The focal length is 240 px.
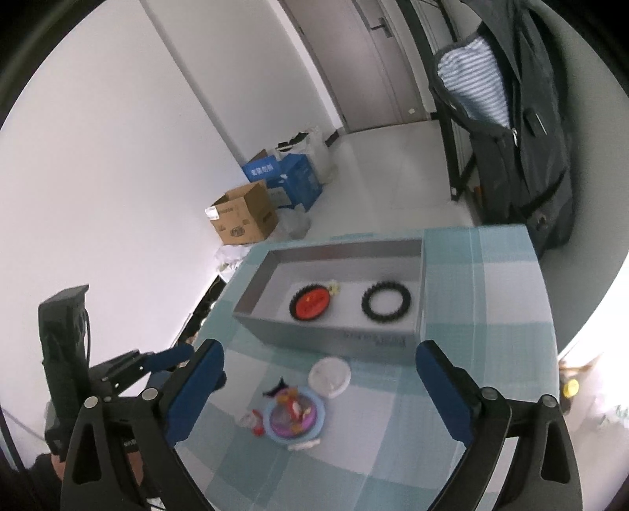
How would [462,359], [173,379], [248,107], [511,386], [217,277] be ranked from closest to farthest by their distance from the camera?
[173,379], [511,386], [462,359], [217,277], [248,107]

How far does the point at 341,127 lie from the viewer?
218.7 centimetres

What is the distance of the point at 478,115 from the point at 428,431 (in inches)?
13.88

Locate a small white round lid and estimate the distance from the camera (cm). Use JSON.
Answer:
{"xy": [329, 376], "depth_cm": 21.4}

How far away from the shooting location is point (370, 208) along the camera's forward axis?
3.725 feet

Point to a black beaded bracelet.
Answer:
[386,302]

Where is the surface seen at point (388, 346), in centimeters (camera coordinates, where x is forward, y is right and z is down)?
(17.1, 5.0, 5.5)

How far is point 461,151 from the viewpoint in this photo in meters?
0.839

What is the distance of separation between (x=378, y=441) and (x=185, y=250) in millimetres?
1108

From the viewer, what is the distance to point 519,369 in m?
0.139

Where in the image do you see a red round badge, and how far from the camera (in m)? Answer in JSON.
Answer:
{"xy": [311, 306], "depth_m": 0.268}

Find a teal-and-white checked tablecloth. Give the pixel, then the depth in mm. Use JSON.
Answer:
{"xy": [472, 354], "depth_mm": 171}

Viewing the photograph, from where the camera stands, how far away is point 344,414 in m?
0.184

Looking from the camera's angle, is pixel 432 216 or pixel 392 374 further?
pixel 432 216

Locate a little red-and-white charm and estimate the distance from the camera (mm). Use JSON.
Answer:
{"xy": [256, 421], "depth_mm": 196}

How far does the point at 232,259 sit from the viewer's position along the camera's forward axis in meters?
1.086

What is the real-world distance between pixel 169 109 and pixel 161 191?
16.74 inches

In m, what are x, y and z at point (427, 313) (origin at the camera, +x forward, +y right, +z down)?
(0.219, 0.103, 0.040)

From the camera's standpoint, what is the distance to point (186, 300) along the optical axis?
3.329 feet

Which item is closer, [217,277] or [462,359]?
[462,359]

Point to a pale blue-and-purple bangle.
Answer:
(295,417)

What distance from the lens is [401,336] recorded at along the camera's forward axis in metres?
0.155

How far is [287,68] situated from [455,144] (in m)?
1.633
